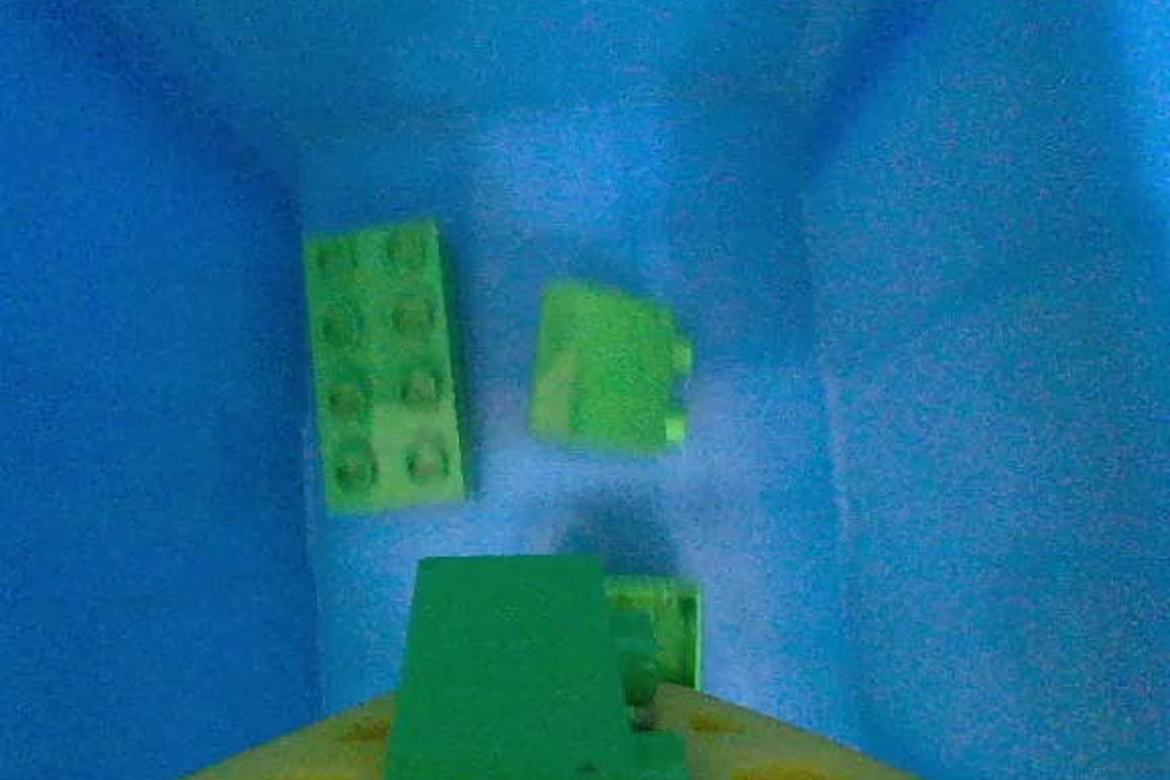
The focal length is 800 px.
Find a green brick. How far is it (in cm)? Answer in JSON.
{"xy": [516, 711], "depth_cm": 6.7}
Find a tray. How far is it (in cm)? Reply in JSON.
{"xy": [96, 447], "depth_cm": 12.0}
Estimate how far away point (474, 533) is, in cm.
19.1
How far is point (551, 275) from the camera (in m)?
0.194
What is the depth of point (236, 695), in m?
0.156
